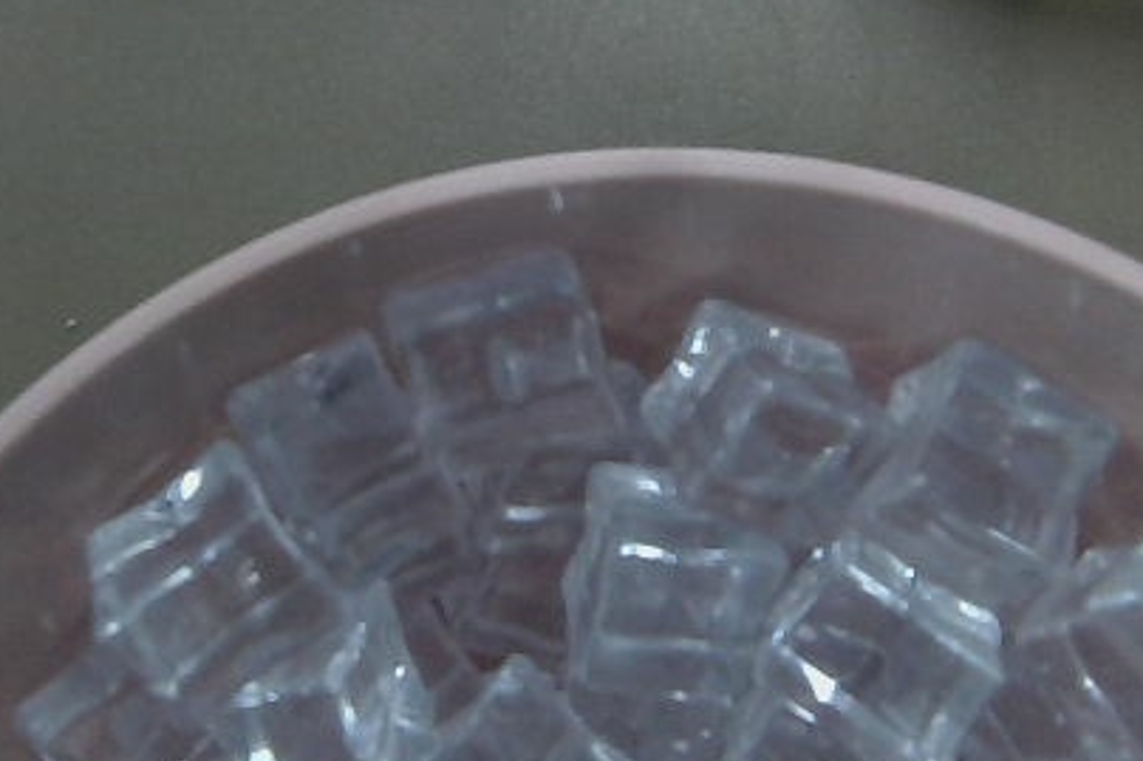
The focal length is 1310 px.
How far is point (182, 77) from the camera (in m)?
0.25
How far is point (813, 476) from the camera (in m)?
0.16
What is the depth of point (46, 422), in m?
0.14
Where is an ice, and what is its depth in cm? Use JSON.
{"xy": [207, 592], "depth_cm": 16.3}
